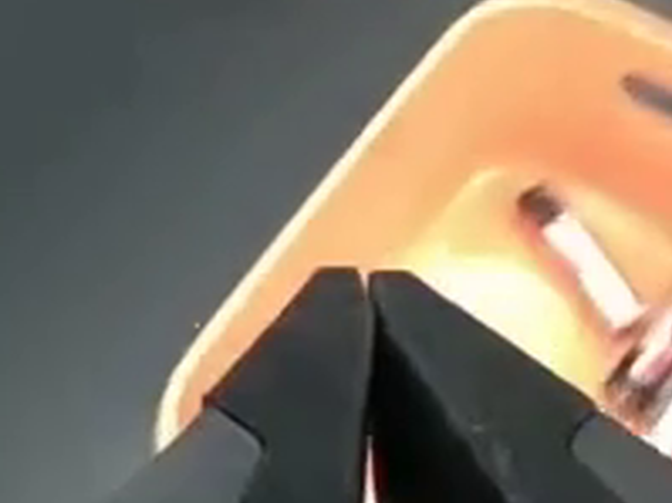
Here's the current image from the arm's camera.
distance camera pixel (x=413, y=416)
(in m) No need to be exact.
0.09
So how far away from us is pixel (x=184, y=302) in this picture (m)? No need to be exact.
0.29
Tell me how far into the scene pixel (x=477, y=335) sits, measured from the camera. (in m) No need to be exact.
0.09
